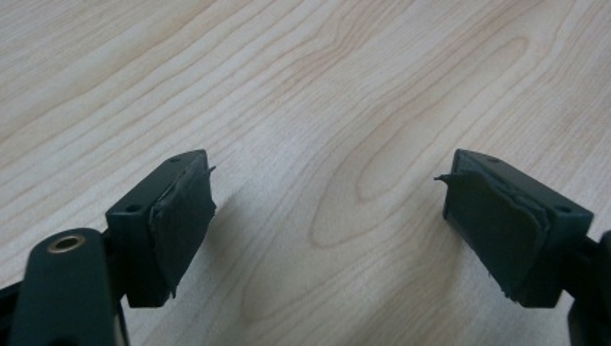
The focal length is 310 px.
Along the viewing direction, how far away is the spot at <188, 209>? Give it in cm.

That's 7.7 centimetres.

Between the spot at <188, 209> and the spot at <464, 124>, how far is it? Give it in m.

Best guess: 0.100 metres.

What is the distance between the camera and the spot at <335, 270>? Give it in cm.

The spot at <335, 270> sits about 9.6 centimetres away.

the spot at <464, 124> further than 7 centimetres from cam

yes

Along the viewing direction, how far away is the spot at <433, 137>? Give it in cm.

Its depth is about 11.3 centimetres.

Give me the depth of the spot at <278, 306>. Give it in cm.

Roughly 9.2 centimetres from the viewpoint.

